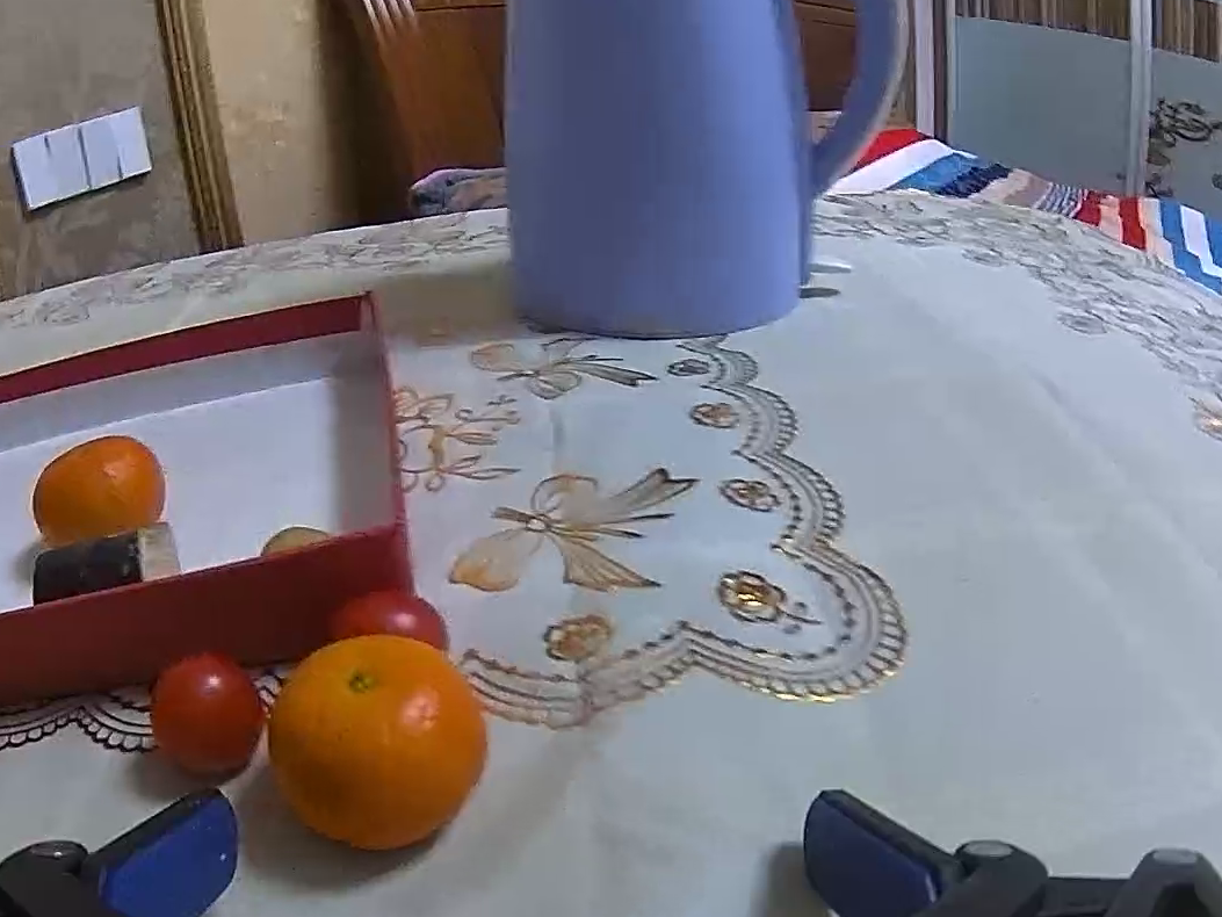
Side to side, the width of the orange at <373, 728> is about 1.6 inches.
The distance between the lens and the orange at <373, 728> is 6.1 inches.
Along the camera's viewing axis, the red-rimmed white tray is 13.2 inches out.
